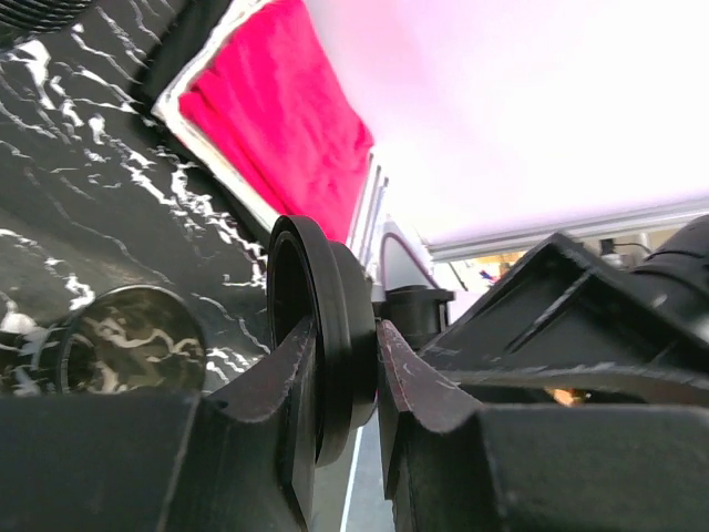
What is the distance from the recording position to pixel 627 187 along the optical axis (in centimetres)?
72.2

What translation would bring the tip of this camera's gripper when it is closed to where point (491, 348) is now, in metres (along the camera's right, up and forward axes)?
(0.057, -0.013, 0.027)

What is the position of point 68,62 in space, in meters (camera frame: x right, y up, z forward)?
(-0.215, 0.155, 0.320)

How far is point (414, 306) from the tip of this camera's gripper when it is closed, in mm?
358

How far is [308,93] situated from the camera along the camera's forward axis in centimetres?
49.9

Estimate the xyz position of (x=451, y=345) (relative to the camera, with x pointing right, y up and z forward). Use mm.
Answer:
(40, -31, 180)

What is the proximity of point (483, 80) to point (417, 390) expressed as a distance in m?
0.616

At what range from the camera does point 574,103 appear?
0.609 meters

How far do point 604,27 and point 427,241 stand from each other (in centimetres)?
48.5

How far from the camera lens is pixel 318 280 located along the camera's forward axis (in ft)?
0.420

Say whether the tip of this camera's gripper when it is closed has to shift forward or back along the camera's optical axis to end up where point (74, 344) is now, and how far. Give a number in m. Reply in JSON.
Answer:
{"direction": "forward", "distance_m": 0.147}

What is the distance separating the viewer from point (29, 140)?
0.290 meters

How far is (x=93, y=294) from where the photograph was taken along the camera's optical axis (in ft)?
1.025

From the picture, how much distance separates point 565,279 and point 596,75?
1.702ft

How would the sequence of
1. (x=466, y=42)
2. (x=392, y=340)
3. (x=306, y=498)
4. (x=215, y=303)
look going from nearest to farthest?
(x=306, y=498)
(x=392, y=340)
(x=215, y=303)
(x=466, y=42)

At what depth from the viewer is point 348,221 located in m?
0.537

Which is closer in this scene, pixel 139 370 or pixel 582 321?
pixel 582 321

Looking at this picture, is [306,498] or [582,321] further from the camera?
[582,321]

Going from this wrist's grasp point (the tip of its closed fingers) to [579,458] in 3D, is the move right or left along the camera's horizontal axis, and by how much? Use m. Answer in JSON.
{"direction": "right", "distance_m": 0.018}

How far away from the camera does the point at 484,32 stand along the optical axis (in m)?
0.546

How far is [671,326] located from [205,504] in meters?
0.179

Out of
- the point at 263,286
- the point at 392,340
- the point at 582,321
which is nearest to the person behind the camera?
the point at 392,340

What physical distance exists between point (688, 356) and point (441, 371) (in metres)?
0.089

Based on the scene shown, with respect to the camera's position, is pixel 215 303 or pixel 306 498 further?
pixel 215 303

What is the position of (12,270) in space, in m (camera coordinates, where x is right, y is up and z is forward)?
(-0.218, -0.001, 0.272)

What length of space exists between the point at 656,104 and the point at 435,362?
2.049 feet

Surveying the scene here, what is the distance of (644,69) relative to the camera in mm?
554
